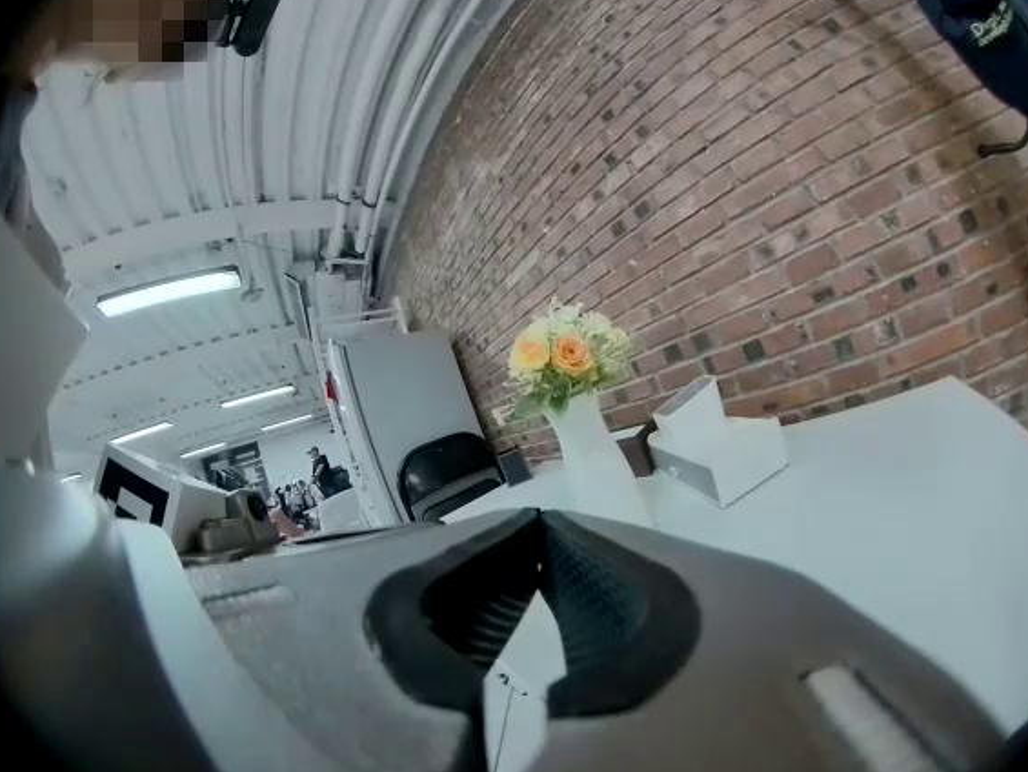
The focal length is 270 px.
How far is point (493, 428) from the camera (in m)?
1.354
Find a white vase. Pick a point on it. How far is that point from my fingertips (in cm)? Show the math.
Where the fingertips would meet: pixel (514, 504), depth ≈ 10.7 cm
White vase: pixel (604, 487), depth ≈ 33.2 cm
Ahead = object depth - fingertip depth = 33.2 - 10.7 = 22.5 cm
Right of the fingertips ≈ 10.0 cm
Down from the fingertips ≈ 9.0 cm
Total distance = √(ahead² + right² + down²) = √(22.5² + 10.0² + 9.0²) = 26.2 cm
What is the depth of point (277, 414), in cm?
338.5
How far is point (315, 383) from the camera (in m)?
3.714
